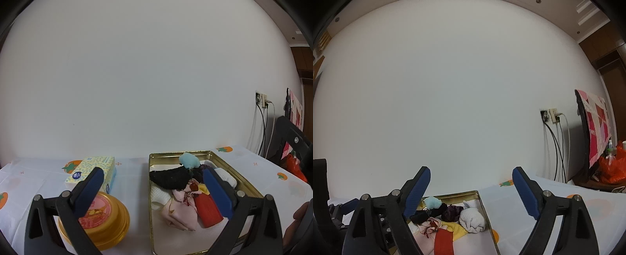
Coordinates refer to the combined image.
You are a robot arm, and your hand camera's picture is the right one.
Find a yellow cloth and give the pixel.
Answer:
[459, 229]

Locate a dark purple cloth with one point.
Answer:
[453, 213]

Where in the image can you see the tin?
(485,214)

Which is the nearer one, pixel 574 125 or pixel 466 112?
pixel 466 112

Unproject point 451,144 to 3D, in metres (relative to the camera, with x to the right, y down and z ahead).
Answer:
(-0.090, 0.052, 0.549)

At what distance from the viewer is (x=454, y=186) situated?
544mm

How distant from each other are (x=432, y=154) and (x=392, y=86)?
15.31 inches

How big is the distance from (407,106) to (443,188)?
41.9 cm

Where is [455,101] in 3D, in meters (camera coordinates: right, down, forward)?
(-0.073, -0.147, 0.558)

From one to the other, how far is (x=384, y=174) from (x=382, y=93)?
0.399 metres

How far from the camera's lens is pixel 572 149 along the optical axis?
2.639 ft

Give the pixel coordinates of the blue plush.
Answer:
(432, 202)

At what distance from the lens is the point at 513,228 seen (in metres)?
0.217

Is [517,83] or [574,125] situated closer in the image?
[517,83]

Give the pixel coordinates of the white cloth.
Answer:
[471, 218]

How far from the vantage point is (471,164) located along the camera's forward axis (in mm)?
571

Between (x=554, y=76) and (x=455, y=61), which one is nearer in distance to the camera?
(x=455, y=61)

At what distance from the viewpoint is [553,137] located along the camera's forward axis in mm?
746

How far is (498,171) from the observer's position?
61.0 cm

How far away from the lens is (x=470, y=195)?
1.436ft

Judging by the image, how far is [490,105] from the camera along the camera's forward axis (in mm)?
610

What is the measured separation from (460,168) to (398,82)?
0.520m
